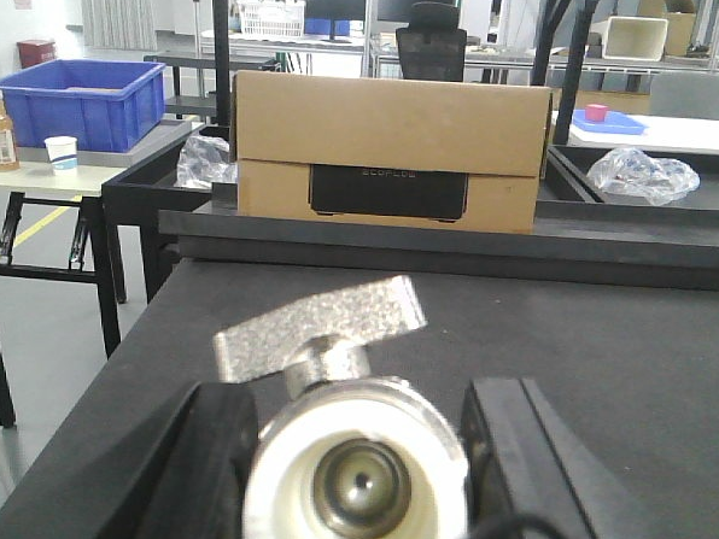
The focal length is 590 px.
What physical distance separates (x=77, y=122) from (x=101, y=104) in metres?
0.074

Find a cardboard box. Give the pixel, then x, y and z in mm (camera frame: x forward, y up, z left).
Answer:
(387, 147), at (874, 180, -41)

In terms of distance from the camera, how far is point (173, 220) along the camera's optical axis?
35.53 inches

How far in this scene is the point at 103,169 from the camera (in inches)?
54.55

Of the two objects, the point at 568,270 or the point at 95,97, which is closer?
the point at 568,270

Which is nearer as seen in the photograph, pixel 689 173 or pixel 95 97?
pixel 95 97

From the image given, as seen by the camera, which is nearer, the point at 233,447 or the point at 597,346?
the point at 233,447

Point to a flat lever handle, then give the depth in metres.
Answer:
(321,328), 0.155 metres

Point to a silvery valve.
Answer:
(357, 468)

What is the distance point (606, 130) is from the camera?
2.057 m

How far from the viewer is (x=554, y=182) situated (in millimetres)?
1578

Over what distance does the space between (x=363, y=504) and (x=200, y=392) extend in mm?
33

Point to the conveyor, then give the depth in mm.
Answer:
(604, 347), 782 mm

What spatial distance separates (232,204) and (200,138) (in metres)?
0.356

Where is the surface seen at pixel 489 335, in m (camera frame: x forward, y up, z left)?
(0.790, -0.087, -0.169)

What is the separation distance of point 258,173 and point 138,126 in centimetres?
77.4

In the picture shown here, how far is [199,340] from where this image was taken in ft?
2.449

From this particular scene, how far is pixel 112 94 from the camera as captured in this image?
1376mm

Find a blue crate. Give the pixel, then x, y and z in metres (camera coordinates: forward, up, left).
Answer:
[80,99], at (1.371, 0.396, 0.650)

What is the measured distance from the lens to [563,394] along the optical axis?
0.690 meters

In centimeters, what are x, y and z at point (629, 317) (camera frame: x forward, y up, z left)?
(85.3, -6.7, -37.6)

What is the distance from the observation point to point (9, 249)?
4.608 feet
